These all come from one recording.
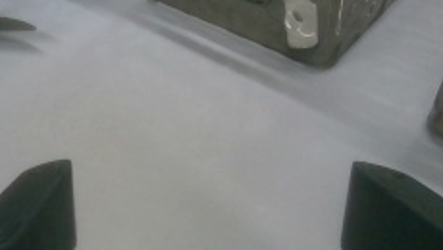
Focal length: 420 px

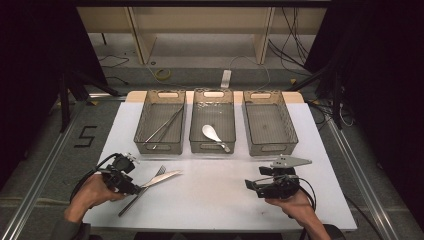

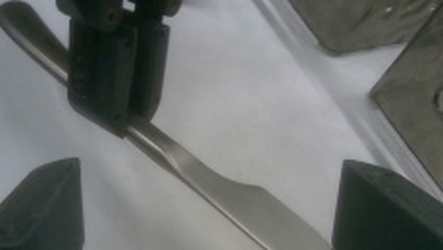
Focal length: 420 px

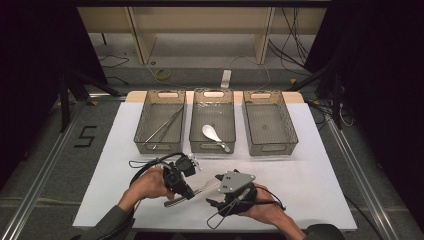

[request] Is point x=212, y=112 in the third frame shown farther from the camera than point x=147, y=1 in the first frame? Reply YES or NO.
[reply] NO
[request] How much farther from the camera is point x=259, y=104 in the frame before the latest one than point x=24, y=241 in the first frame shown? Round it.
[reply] 0.18 metres
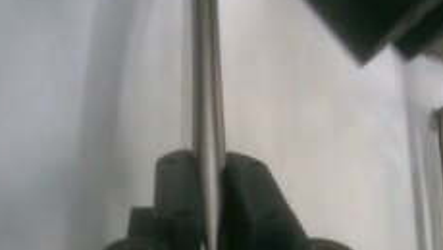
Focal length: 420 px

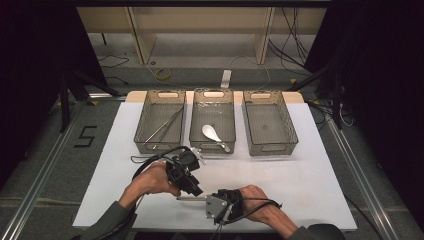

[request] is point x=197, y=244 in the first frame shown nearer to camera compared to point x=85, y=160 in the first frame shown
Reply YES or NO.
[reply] YES
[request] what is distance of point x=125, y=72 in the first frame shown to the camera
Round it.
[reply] 0.26 metres
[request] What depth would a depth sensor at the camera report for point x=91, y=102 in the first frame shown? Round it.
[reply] 0.25 metres
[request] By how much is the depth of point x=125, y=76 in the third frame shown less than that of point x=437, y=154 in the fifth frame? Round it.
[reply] 0.10 metres
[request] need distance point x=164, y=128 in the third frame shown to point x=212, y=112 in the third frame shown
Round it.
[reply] 0.03 metres
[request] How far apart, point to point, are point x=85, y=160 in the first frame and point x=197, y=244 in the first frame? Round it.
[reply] 0.08 metres
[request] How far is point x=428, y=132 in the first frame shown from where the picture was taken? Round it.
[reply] 0.21 metres
